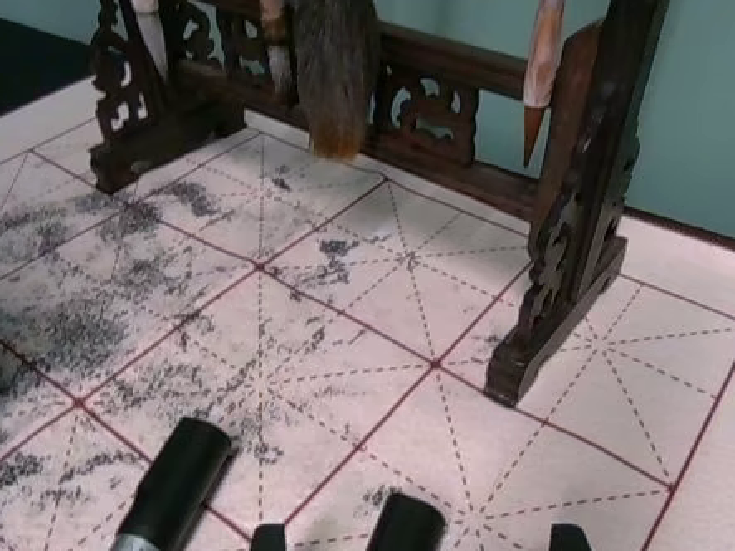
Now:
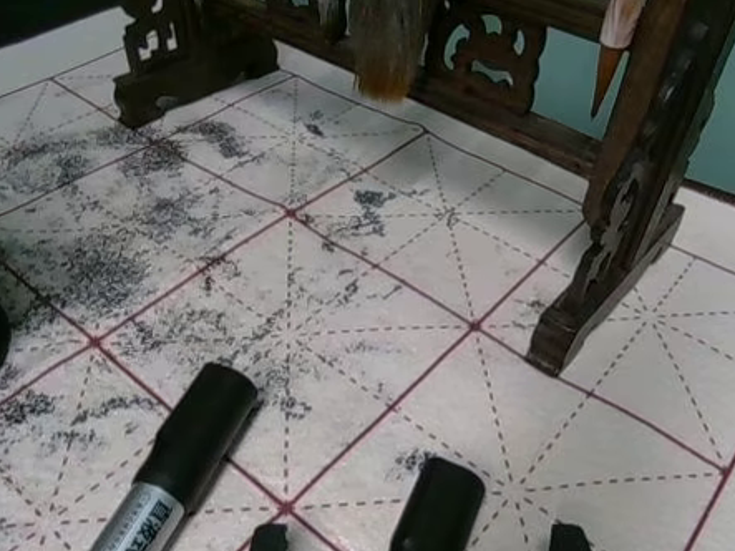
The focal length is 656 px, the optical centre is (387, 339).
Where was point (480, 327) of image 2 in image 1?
[440, 365]
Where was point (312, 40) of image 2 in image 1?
[270, 105]
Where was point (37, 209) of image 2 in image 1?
[21, 278]
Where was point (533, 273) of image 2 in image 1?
[489, 309]
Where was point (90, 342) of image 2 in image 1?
[74, 403]
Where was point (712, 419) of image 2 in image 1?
[659, 438]
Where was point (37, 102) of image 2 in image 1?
[18, 174]
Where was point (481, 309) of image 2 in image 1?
[441, 347]
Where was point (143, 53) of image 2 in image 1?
[115, 124]
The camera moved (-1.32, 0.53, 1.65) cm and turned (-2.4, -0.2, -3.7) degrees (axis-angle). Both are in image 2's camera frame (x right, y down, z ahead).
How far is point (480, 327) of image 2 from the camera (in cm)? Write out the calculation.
Match in image 1: (440, 365)
Lens distortion: small
Corrected for the turn = (440, 365) rotated by (2.4, 0.2, 3.7) degrees = (441, 341)
Parallax in x = 441 − 480 = -39 px
Pixels from centre = 441 − 387 = 54 px
Depth = (focal length × move right − pixels from centre × move ahead) ÷ parallax = (656 × (-1.32) − 54 × 1.65) ÷ (-39) = (-865.92 − 89.1) ÷ (-39) = -955.02 ÷ (-39) = 24.5 cm
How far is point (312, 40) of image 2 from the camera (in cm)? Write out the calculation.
Match in image 1: (270, 105)
Lens distortion: small
Corrected for the turn = (270, 105) rotated by (2.4, 0.2, 3.7) degrees = (287, 67)
Parallax in y = 67 − 40 = 27 px
Pixels from centre = 67 − 339 = -272 px
Depth = (focal length × move down − pixels from centre × move ahead) ÷ parallax = (656 × 0.53 − (-272) × 1.65) ÷ 27 = (347.68 − (-448.8)) ÷ 27 = 796.48 ÷ 27 = 29.5 cm
